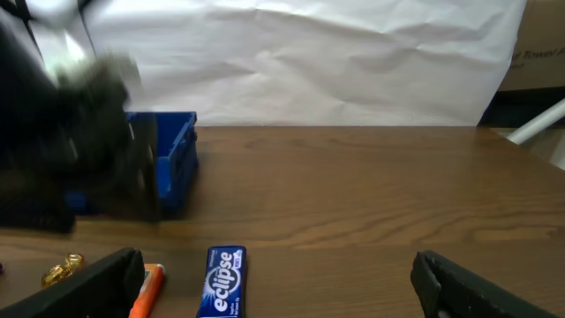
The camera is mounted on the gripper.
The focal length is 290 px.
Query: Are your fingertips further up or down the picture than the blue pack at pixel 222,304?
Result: Up.
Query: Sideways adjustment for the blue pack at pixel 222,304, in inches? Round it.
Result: Left by 2 inches.
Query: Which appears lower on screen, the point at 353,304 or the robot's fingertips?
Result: The point at 353,304.
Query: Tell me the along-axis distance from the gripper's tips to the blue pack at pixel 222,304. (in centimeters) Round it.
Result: 8 centimeters.
